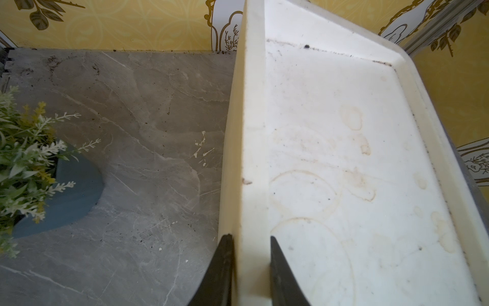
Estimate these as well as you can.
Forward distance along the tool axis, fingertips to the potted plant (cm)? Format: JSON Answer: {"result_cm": 7.0}
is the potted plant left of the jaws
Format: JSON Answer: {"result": true}
